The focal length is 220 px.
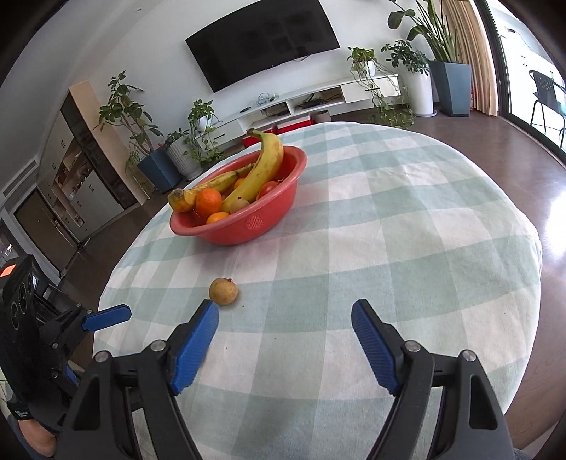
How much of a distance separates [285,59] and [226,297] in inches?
86.68

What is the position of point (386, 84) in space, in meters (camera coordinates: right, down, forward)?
(0.850, -1.332, 1.270)

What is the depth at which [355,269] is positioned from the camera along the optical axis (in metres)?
0.176

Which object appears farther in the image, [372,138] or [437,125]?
[437,125]

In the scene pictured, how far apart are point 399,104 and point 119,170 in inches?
135.22

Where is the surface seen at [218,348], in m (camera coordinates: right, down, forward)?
(-0.058, 0.091, 0.171)

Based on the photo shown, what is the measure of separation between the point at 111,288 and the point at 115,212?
3571mm

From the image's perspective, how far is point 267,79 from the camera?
167.2 cm

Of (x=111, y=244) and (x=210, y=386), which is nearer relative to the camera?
(x=210, y=386)

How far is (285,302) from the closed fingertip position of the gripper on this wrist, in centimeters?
5.4

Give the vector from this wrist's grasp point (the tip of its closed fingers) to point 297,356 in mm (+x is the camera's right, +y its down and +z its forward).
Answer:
(9, 45, 14)

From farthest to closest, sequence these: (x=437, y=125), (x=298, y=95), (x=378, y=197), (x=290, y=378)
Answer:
(x=298, y=95) > (x=437, y=125) > (x=378, y=197) > (x=290, y=378)

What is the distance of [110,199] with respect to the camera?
260.9cm

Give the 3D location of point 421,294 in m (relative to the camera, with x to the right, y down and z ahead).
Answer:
(0.103, 0.036, 0.136)

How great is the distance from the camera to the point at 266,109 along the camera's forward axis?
188.6 cm

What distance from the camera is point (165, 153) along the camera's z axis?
210.3cm

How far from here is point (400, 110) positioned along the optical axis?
1.469 metres

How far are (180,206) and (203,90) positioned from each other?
2.303 metres

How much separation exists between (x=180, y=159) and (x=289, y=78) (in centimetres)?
141.3

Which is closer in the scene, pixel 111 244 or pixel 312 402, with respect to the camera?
pixel 312 402

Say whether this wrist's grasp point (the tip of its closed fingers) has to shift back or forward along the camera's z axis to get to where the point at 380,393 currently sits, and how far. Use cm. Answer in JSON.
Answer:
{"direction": "back", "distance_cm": 2.7}

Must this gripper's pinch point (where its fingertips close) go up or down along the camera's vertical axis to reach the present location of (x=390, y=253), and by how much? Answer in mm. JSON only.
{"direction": "up", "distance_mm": 29}

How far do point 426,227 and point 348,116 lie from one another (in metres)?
2.107

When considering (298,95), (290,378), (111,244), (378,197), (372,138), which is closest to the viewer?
(290,378)

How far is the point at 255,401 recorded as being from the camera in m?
0.127

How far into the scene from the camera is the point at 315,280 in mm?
185

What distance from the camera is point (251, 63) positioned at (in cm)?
151.0
